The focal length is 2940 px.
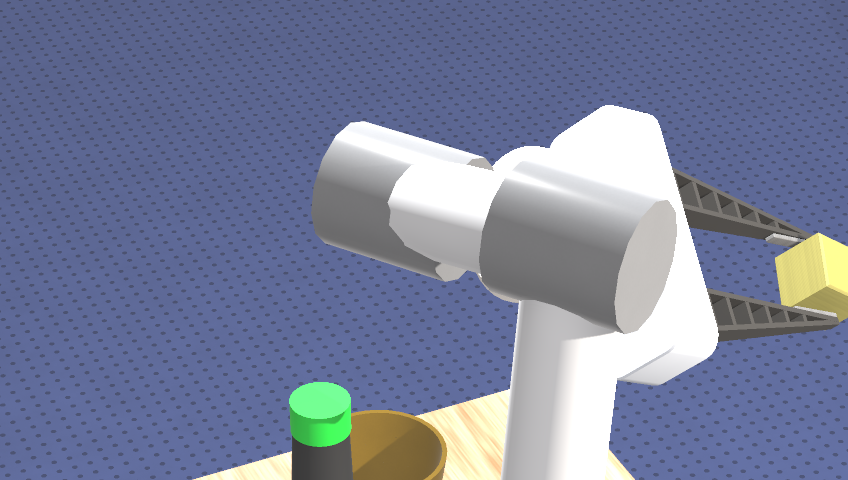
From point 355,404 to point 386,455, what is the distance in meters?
1.353

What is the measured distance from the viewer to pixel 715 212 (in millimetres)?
1391

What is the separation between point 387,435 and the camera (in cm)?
179.3

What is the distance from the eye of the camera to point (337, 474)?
1445 mm

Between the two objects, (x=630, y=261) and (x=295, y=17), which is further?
(x=295, y=17)

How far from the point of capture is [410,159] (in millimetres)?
1222

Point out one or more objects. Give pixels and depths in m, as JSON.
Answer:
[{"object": "block", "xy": [815, 275], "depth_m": 1.421}]

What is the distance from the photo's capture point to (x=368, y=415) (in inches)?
70.34

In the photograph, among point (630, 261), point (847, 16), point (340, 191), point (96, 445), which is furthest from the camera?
point (847, 16)

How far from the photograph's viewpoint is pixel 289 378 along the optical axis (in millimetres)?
3189

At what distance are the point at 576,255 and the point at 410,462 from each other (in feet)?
2.262

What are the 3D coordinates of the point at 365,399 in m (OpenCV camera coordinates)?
(-0.063, 0.171, 3.157)

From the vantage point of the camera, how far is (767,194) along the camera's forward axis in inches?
137.48

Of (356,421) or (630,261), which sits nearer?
(630,261)

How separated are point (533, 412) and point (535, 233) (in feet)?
0.256

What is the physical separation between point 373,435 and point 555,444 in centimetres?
63.6

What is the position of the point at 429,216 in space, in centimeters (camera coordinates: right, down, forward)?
(0.2, -1.0, 119.4)

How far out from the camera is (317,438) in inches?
56.29
